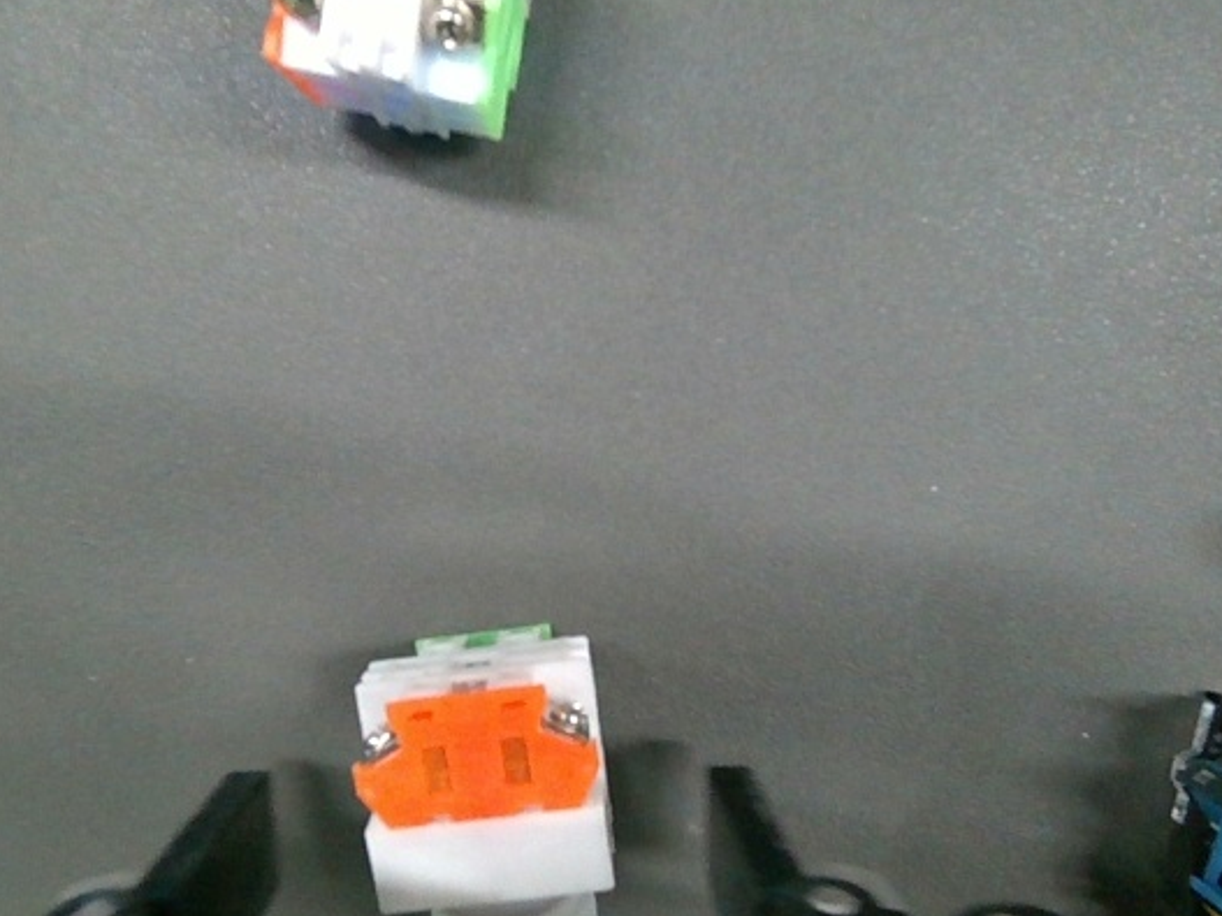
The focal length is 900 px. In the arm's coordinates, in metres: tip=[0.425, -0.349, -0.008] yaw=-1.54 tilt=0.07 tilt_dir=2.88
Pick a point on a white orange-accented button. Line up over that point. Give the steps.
White orange-accented button: at (483, 780)
Going straight down, the gripper lands at: (493, 841)
Gap right in the image ≈ 0.002 m
Gap up in the image ≈ 0.025 m
Image right, in the arm's axes = (cos(yaw), sin(yaw)) = (cos(-1.54), sin(-1.54)) = (0.031, -1.000)
Image up, in the arm's axes = (-sin(yaw), cos(yaw)) = (1.000, 0.031)
Move = gap right × image right + gap up × image up = 0.002 × (0.031, -1.000) + 0.025 × (1.000, 0.031) = (0.025, -0.001) m
Target = tip + move = (0.425, -0.349) + (0.025, -0.001) = (0.450, -0.350) m
Distance to move = √(0.025² + (-0.001)²) = 0.025 m
Lined up to begin with (within 0.02 m)? 0.025 ≥ 0.02, so no
